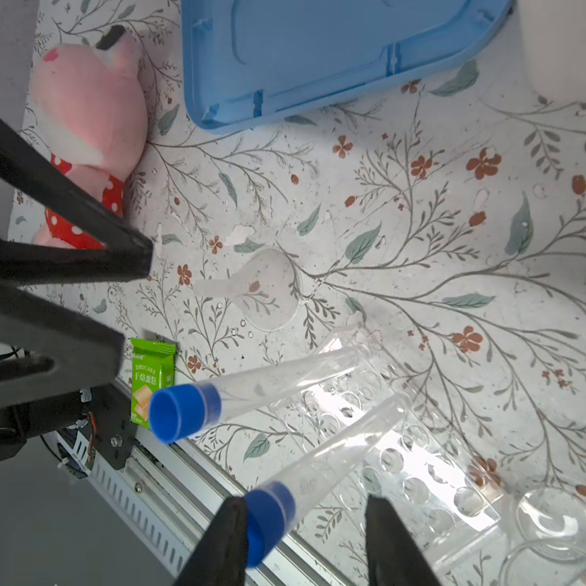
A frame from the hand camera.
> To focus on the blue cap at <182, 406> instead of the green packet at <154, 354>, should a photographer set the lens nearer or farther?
nearer
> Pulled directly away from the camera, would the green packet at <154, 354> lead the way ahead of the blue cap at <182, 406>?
yes
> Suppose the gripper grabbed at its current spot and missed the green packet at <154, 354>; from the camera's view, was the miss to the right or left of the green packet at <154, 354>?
right
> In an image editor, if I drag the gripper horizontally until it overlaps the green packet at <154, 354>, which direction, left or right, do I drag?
left
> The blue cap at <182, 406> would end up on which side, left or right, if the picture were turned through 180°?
right
